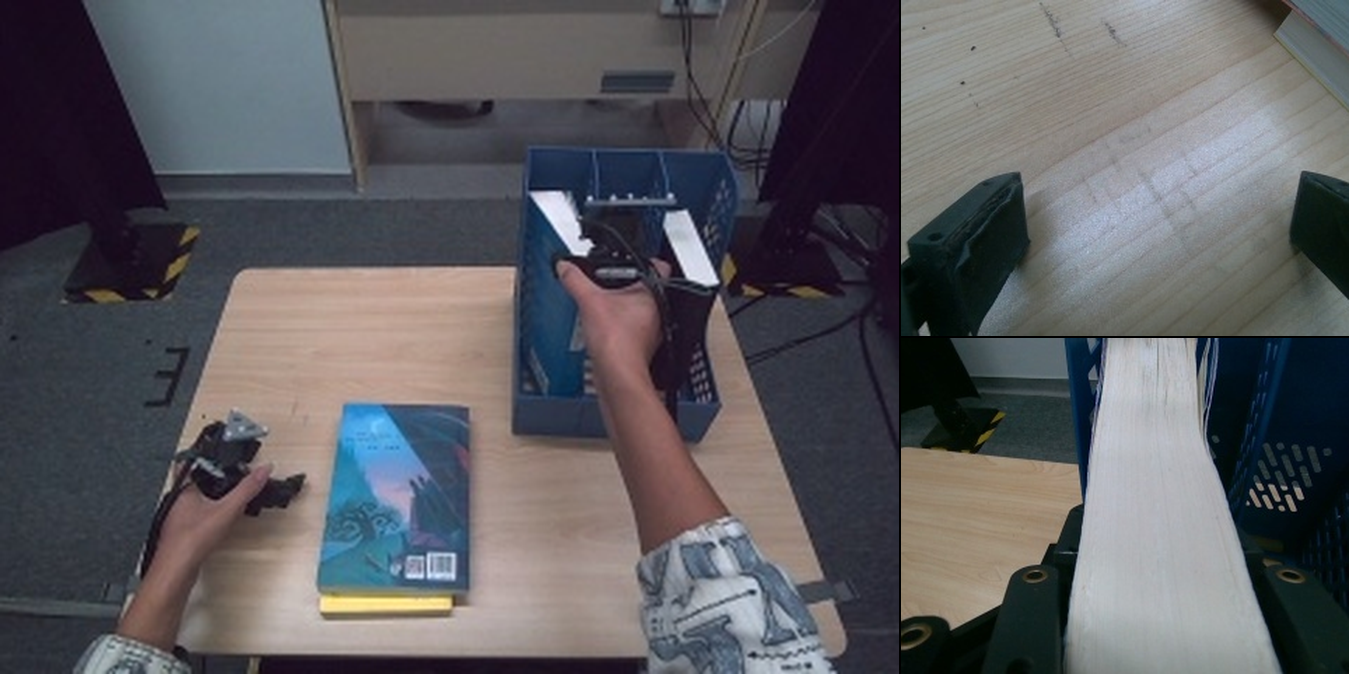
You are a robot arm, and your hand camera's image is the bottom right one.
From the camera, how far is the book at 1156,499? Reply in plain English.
The book at 1156,499 sits about 0.085 m away.

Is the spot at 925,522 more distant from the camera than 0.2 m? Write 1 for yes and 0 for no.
1

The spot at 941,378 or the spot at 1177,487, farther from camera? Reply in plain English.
I think the spot at 941,378.

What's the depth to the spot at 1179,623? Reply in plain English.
About 0.062 m from the camera.

